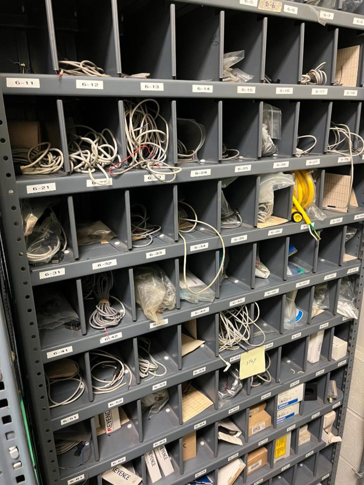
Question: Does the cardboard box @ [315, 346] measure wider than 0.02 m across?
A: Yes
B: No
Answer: A: Yes

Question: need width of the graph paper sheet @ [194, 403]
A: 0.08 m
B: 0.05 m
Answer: A: 0.08 m

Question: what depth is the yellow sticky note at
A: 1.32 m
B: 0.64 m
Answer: A: 1.32 m

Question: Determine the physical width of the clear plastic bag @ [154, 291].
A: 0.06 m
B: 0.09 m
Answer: B: 0.09 m

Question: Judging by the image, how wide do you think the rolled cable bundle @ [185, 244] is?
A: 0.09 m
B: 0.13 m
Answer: A: 0.09 m

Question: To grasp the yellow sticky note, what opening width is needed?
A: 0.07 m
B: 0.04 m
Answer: A: 0.07 m

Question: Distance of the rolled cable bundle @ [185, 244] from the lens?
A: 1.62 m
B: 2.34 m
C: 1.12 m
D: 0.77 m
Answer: C: 1.12 m

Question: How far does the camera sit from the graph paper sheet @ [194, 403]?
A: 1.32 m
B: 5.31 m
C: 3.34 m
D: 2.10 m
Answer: A: 1.32 m

